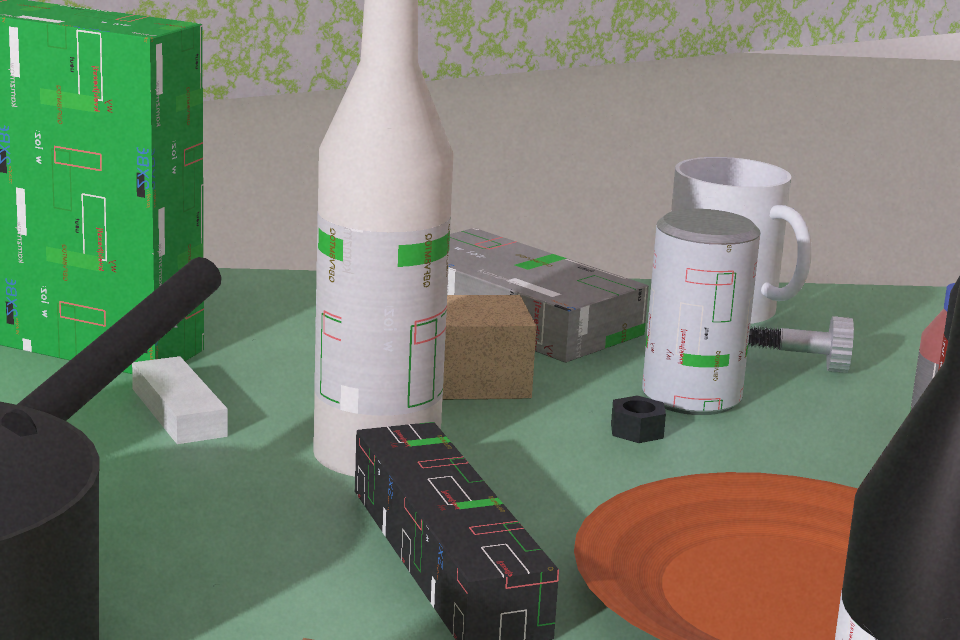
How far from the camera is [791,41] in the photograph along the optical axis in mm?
5575

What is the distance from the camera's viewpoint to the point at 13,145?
111.4cm

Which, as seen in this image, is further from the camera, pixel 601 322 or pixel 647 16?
pixel 647 16

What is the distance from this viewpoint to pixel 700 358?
1.098 m

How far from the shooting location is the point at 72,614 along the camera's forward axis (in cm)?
76.0

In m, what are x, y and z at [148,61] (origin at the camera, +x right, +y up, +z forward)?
(-0.203, 0.158, 1.054)

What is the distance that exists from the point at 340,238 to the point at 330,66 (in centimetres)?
376.3

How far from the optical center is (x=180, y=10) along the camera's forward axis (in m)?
4.361

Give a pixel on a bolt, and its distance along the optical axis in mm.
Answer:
[812,342], 1192 mm

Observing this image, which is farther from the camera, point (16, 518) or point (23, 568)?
point (16, 518)

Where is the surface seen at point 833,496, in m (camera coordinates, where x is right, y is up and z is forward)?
(0.198, -0.099, 0.968)

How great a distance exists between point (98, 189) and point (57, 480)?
0.311 m

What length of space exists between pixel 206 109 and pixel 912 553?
398.6cm

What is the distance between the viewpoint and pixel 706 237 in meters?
1.073

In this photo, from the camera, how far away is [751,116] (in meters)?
4.626

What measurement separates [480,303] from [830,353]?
24.8 cm

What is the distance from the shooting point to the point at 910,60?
17.989ft
